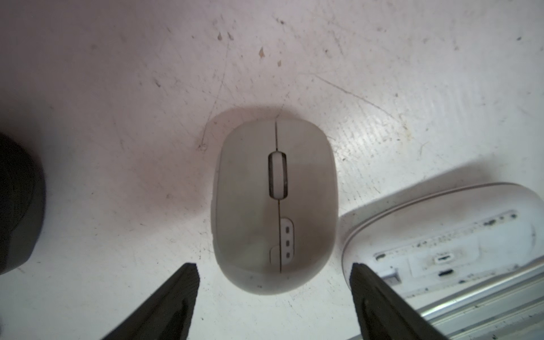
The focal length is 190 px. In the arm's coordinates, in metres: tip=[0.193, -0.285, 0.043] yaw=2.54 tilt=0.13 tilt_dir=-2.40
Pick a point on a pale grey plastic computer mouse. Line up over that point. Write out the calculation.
Pale grey plastic computer mouse: pixel (274, 204)
Where the gripper would land: (273, 274)
Offset right in the image ~ 0.000 m
Offset up in the image ~ 0.037 m
Image right, in the arm's axes = (cos(yaw), sin(yaw)) = (cos(2.54), sin(2.54)) = (-0.824, 0.566)
Image up, in the arm's axes = (-sin(yaw), cos(yaw)) = (-0.566, -0.824)
Move = offset right * image right + offset up * image up = 0.000 * (-0.824, 0.566) + 0.037 * (-0.566, -0.824) = (-0.021, -0.030) m
Goal = tip + move = (0.193, -0.285) + (-0.021, -0.030) = (0.172, -0.315) m
Distance to move = sqrt((-0.021)**2 + (-0.030)**2) = 0.037 m
Already lined up (within 0.02 m)? 0.037 >= 0.02, so no
